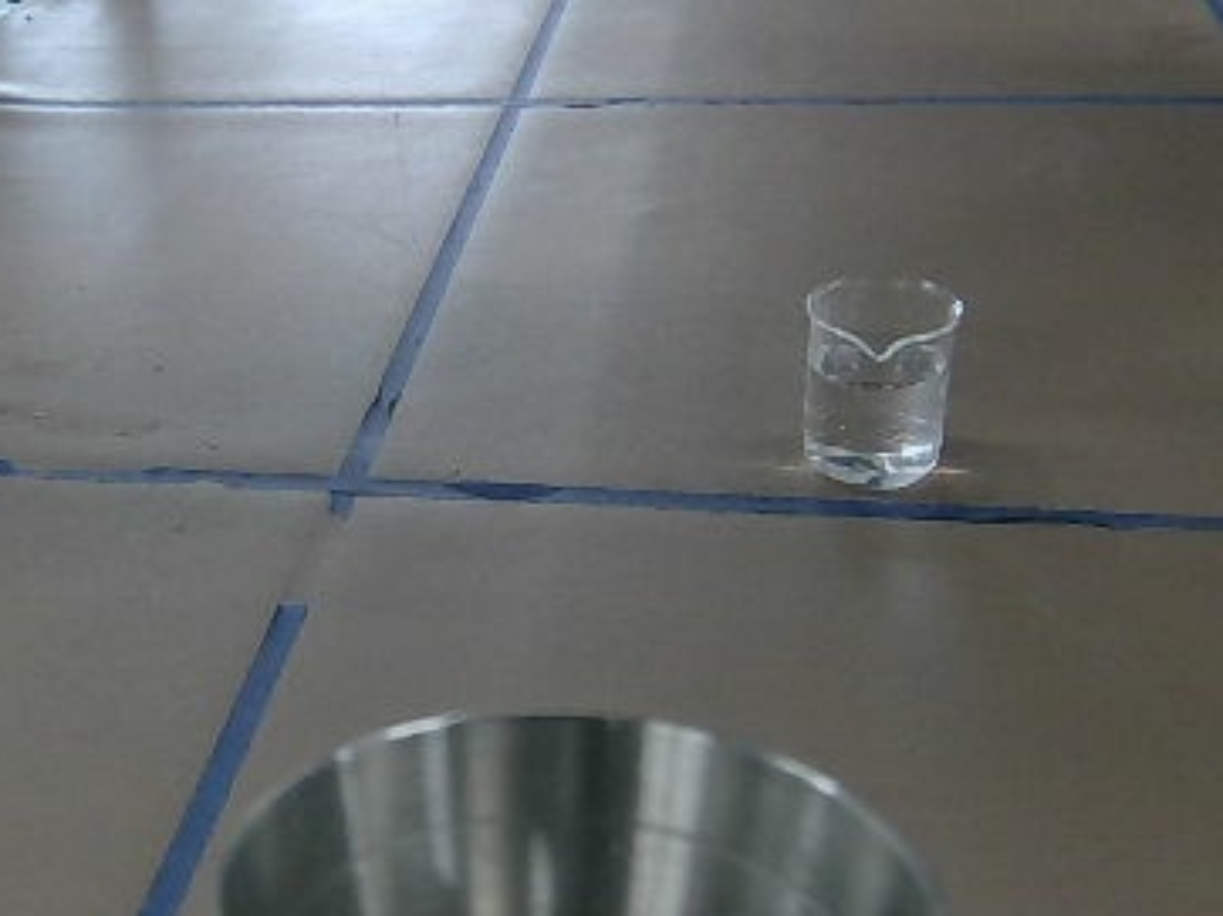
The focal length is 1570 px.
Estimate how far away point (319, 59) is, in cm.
98.1
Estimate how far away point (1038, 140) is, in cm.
78.1
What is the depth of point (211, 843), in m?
0.42
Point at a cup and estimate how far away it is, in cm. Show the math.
Position in the image: (880, 424)
Edges: (809, 380), (948, 385)
Span in the image = √((948 - 809)² + (385 - 380)²) = 139 px
Real span ≈ 4.5 cm
Depth = focal length × real span / span in the image = 1570 × 4.5 / 139 = 50.8 cm
